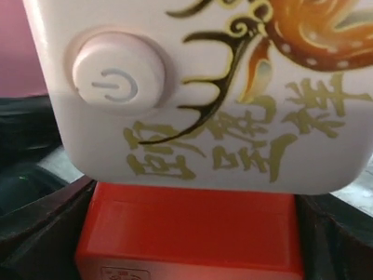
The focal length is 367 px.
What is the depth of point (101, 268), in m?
0.093
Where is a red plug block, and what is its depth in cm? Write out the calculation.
Pixel: (189, 257)
Endpoints: (76, 258), (303, 271)
Apparent size = √((303 − 76)² + (271 − 258)²) = 227 px
Actual size ≈ 5.7 cm
Depth = focal length × actual size / apparent size = 367 × 5.7 / 227 = 9.2 cm
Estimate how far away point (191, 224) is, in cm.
9.6
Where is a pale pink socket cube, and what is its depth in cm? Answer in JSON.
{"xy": [230, 39], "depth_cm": 5.7}
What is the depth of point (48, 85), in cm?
6.7
